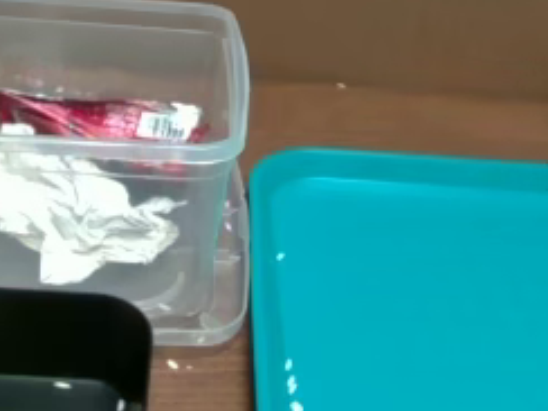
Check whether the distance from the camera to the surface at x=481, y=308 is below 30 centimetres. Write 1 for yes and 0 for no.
0
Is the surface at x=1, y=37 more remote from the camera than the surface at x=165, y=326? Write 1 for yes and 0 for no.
1
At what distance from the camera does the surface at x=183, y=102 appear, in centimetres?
Judging by eye, the surface at x=183, y=102 is 45.5 centimetres from the camera.
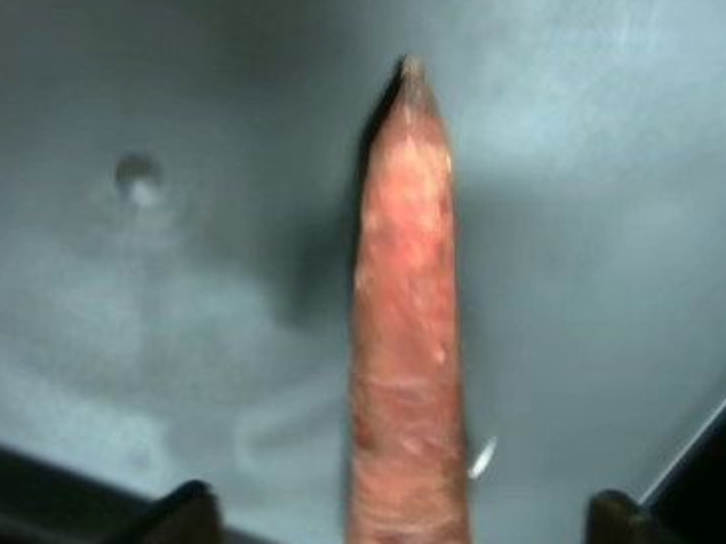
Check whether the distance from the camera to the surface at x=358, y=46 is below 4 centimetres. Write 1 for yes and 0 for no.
0
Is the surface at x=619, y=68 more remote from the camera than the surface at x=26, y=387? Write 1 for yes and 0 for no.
0
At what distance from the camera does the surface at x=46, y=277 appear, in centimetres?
Judging by eye, the surface at x=46, y=277 is 12.5 centimetres from the camera.
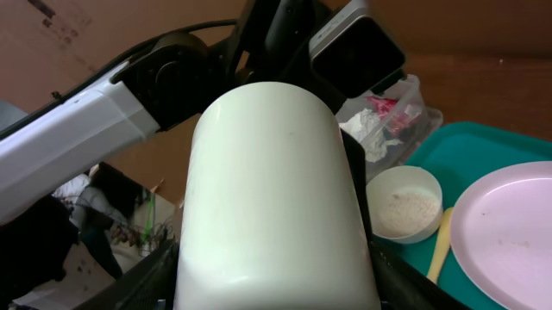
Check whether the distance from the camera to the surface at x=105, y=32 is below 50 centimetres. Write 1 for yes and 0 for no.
0
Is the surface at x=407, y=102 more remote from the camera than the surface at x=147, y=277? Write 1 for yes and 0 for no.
1
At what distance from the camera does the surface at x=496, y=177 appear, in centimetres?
Judging by eye, the surface at x=496, y=177 is 36.7 centimetres from the camera.
